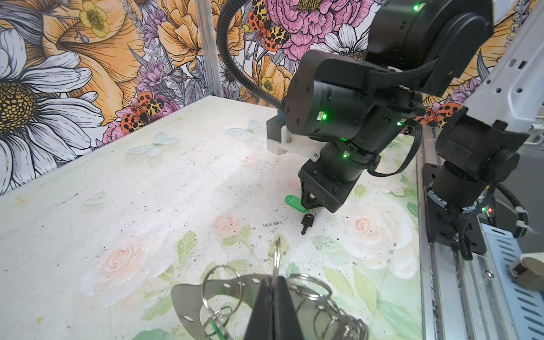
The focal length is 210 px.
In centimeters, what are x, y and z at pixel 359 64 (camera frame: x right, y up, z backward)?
(7.2, 8.2, -17.5)

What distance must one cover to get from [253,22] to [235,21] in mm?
75

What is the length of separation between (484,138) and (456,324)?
0.221m

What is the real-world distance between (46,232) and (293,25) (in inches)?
28.86

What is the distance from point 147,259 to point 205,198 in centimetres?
12.9

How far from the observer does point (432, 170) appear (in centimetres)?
43.3

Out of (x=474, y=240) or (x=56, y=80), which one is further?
(x=56, y=80)

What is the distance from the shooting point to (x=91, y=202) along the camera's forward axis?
40.3 cm

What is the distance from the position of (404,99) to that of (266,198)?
10.41 inches

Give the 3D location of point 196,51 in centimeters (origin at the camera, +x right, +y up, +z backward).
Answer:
(-28.0, 41.4, -79.9)

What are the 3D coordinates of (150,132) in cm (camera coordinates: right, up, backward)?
(-34.4, 10.0, -61.3)

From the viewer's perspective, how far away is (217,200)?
0.399 m

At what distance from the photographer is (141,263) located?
0.305m

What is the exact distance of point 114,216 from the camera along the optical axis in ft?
1.226

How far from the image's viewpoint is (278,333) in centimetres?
6.5

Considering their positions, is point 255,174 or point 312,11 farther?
point 312,11

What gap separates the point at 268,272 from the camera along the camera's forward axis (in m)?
0.290

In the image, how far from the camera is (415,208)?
0.373m

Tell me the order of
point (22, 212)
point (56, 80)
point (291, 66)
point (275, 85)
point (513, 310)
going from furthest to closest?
1. point (275, 85)
2. point (291, 66)
3. point (56, 80)
4. point (22, 212)
5. point (513, 310)

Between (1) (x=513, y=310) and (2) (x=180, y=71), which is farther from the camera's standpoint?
(2) (x=180, y=71)

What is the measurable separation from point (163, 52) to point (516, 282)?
36.21 inches

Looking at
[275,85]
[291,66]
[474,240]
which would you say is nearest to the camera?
[474,240]

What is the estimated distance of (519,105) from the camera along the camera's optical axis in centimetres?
25.1
